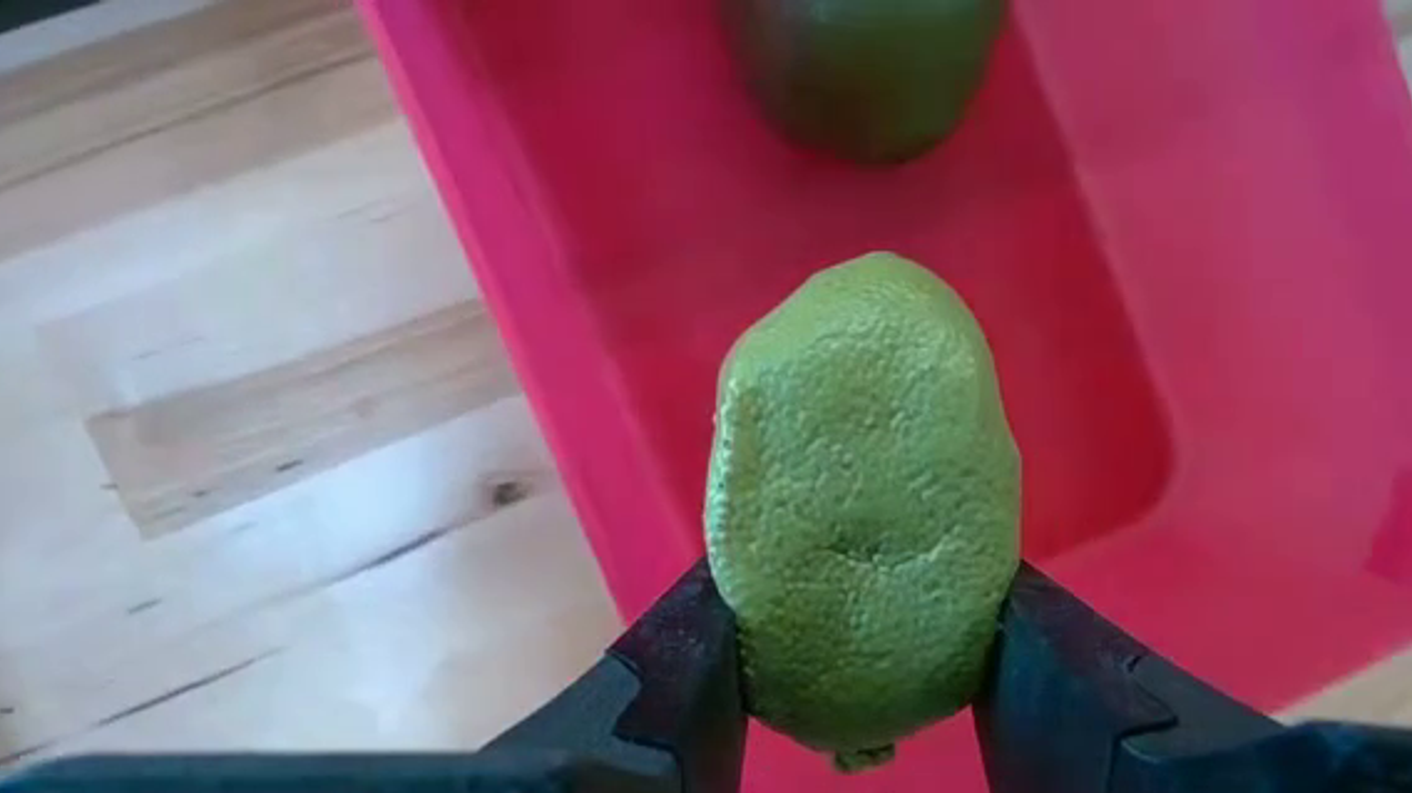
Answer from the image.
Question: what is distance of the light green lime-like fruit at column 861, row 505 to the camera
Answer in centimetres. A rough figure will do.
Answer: That's 9 centimetres.

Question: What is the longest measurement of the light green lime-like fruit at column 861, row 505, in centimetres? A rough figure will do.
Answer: It comes to about 6 centimetres.

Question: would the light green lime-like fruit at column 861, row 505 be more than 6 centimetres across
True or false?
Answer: False

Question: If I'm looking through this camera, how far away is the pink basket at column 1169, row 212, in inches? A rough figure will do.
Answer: I'd say 7 inches.

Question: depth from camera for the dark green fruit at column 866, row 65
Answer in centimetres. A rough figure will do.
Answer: 14 centimetres.

